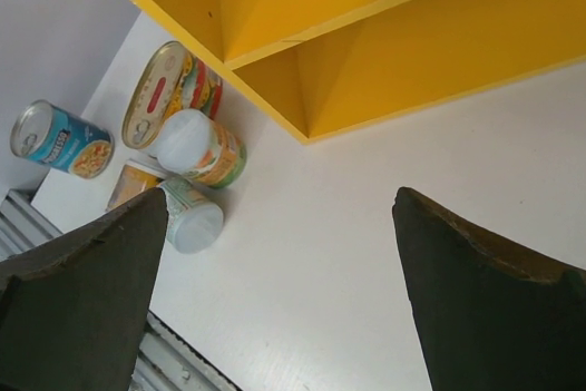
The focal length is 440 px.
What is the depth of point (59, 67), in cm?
75.4
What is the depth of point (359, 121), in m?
0.490
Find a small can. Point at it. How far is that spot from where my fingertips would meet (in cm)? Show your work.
Where the fingertips would meet: pixel (278, 196), depth ~ 14.9 cm
Small can: pixel (49, 136), depth ~ 58.6 cm
Forward = object depth - fingertip depth = 58.6 - 14.9 = 43.7 cm
Right of the fingertips ~ -31.6 cm
Down from the fingertips ~ -3.1 cm
Total distance = sqrt(forward**2 + right**2 + down**2) = sqrt(43.7**2 + (-31.6)**2 + (-3.1)**2) = 54.0 cm
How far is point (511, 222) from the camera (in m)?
0.396
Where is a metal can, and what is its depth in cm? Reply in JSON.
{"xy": [175, 82], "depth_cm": 53.7}
